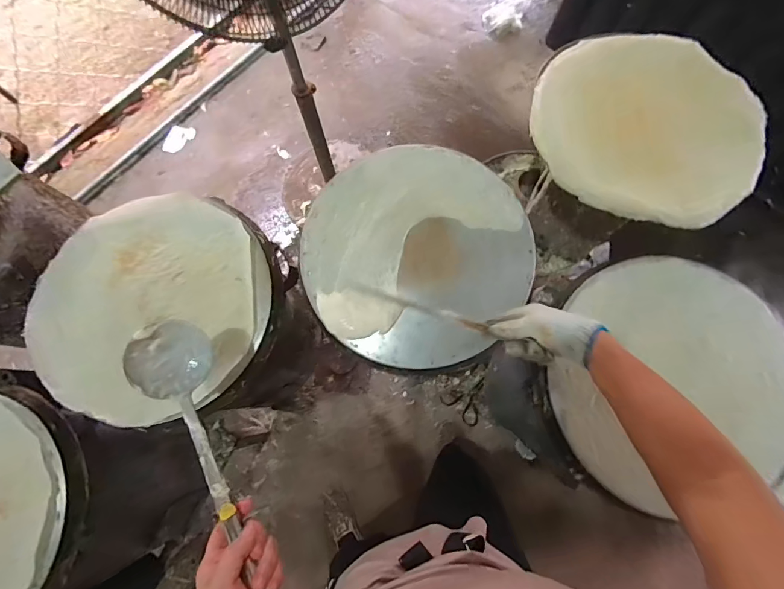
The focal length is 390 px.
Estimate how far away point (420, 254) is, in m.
0.637
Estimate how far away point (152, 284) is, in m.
0.642
